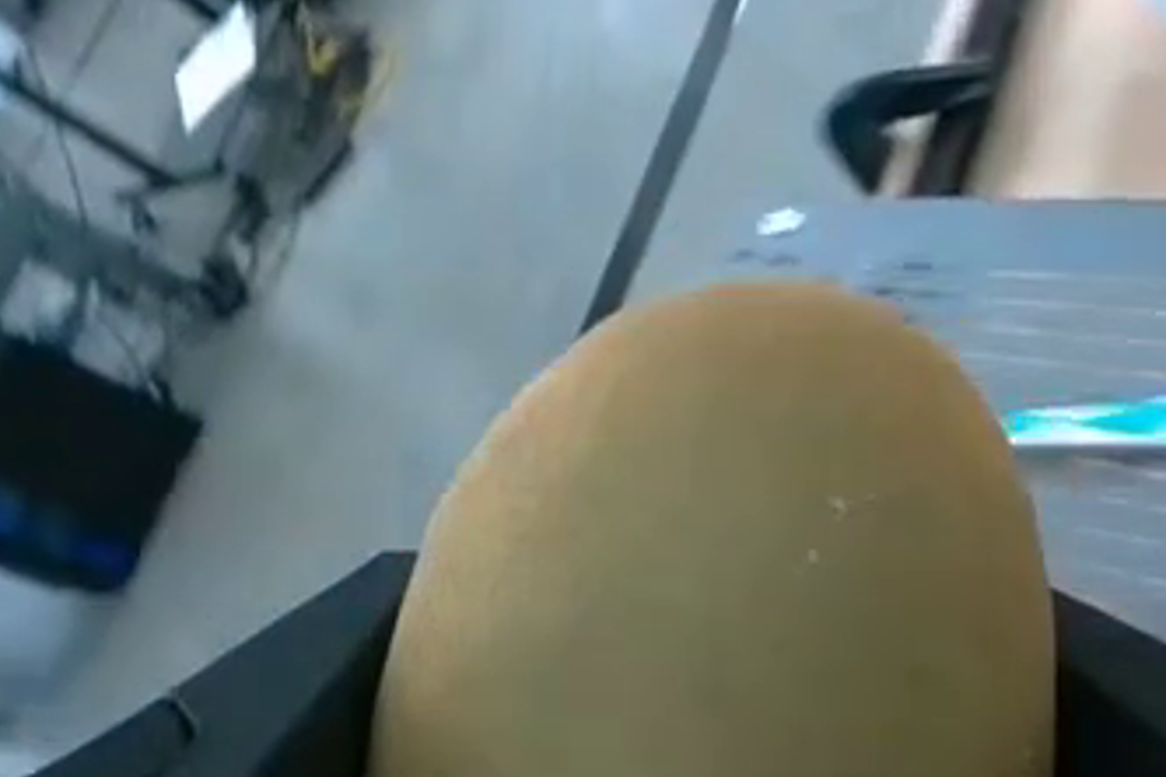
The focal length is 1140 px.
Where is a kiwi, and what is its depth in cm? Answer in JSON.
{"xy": [709, 659], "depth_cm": 7.0}
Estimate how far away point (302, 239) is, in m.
2.770
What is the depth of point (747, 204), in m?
1.823
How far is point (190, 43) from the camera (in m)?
3.381
